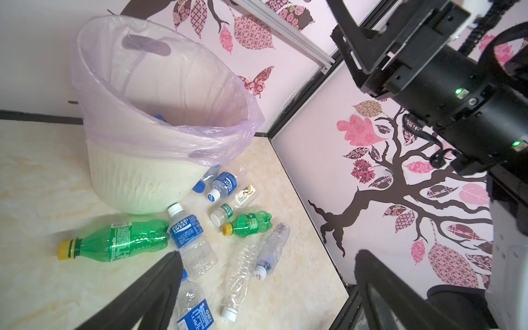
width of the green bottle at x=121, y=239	6 cm
